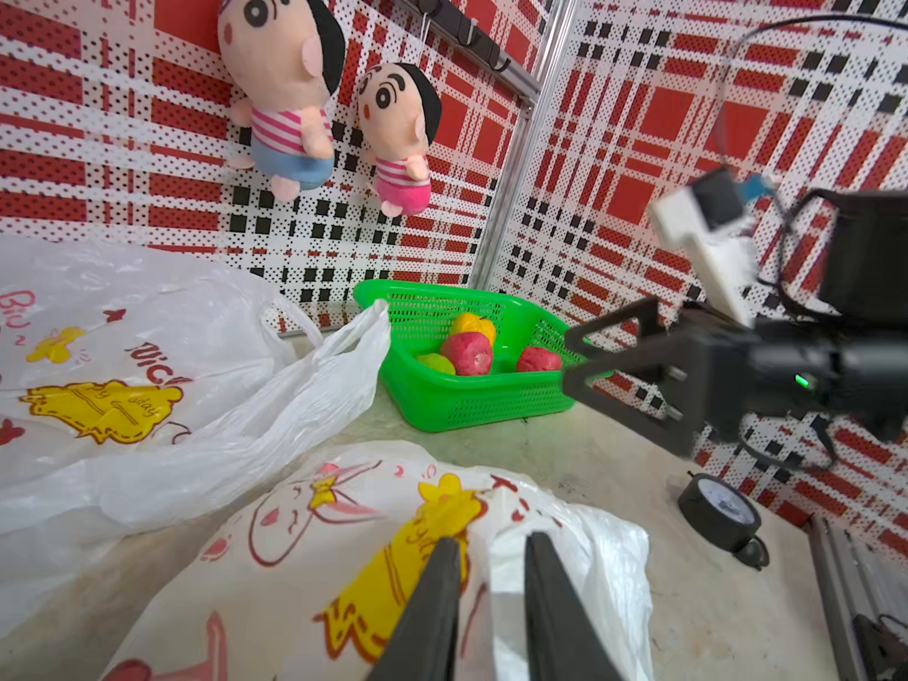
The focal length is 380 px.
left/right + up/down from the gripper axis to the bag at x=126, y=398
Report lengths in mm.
To line the gripper up with the bag at x=126, y=398 in its own frame, it should move 287 mm to the left and 89 mm down.
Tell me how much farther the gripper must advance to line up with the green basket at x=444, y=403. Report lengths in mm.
The green basket is 296 mm ahead.
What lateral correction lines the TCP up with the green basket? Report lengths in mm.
From here, 50 mm to the left.
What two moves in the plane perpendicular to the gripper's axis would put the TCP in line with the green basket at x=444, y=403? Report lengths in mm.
Go 50 mm to the left and 173 mm down.
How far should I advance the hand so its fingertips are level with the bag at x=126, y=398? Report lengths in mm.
Close to 187 mm.
